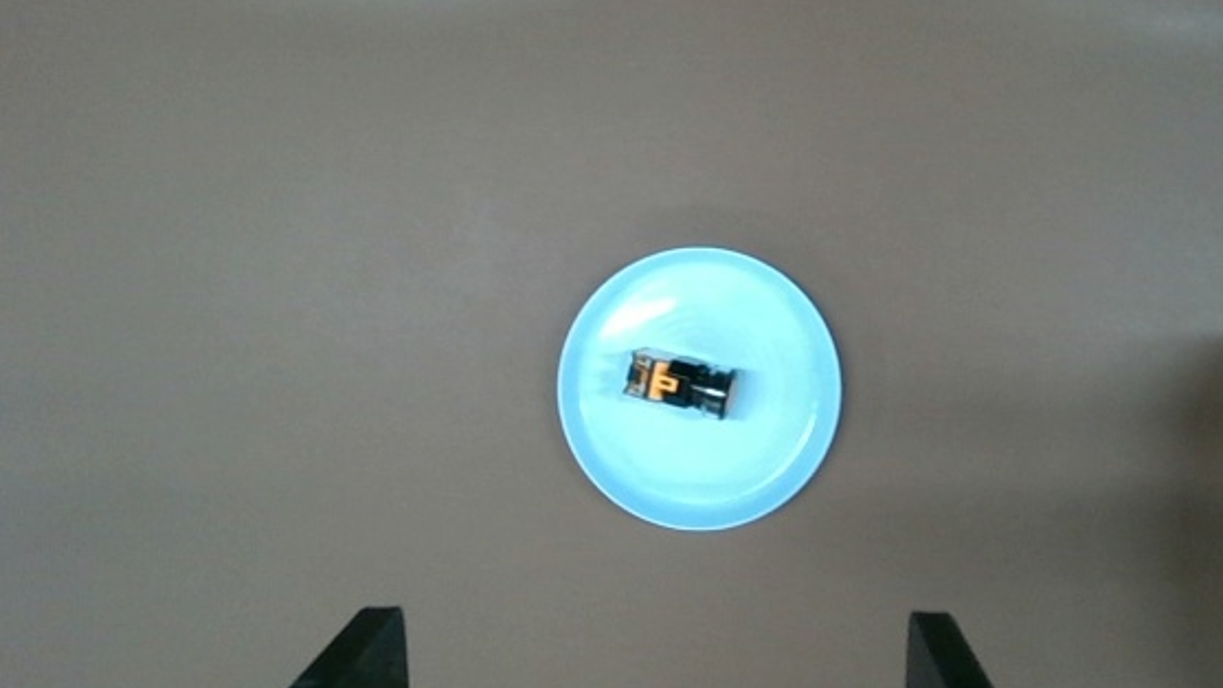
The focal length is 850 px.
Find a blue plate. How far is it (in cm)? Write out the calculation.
Pixel: (681, 469)
Edges: (558, 389), (839, 389)
Size in pixels = 839 - 558 = 281 px
True size: about 18.6 cm
Depth = focal length * true size / size in pixels = 850 * 18.6 / 281 = 56.3 cm
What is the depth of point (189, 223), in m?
0.596
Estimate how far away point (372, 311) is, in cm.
58.9
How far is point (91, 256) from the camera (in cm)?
59.9
